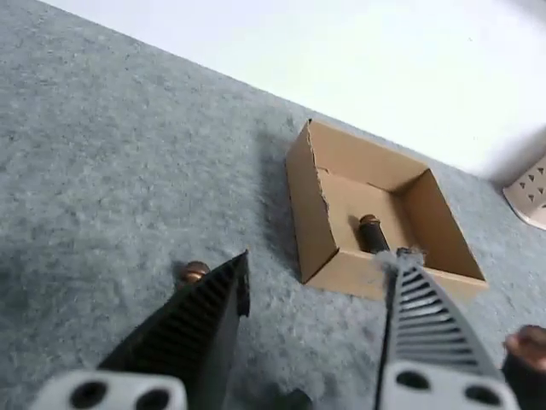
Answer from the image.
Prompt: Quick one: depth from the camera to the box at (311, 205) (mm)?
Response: 305 millimeters, roughly.

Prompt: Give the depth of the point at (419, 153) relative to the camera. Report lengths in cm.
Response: Roughly 54.5 centimeters from the viewpoint.

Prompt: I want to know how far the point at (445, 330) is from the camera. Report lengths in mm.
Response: 81 millimeters, roughly.

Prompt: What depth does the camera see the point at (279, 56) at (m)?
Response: Depth: 0.433 meters.

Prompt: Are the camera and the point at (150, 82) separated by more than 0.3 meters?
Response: Yes.

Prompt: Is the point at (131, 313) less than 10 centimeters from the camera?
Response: No.

